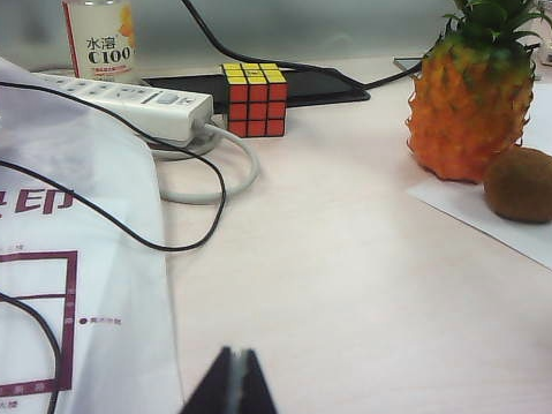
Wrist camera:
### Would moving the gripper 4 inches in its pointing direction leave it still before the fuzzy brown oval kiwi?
Yes

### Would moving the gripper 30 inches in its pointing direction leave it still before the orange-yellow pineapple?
No

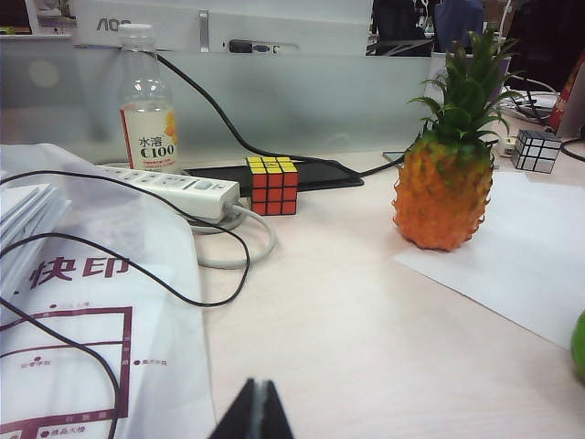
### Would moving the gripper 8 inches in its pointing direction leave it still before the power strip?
Yes

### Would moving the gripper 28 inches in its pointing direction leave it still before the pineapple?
No

